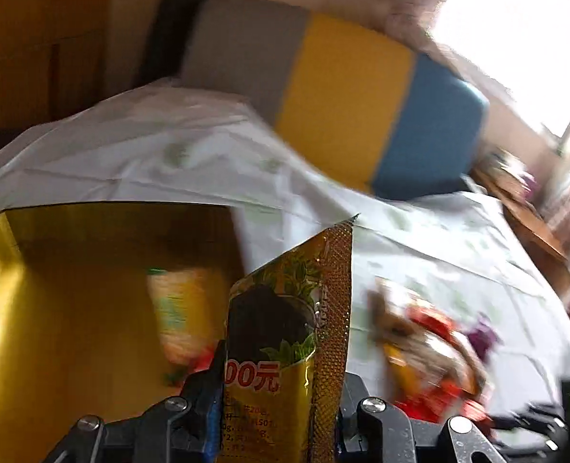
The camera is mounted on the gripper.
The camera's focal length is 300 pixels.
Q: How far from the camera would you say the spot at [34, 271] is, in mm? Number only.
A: 228
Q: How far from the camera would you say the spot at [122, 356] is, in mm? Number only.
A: 201
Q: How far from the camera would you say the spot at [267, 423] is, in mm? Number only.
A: 75
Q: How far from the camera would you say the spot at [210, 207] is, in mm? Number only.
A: 295
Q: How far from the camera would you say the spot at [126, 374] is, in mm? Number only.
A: 191
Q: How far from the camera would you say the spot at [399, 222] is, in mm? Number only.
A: 507
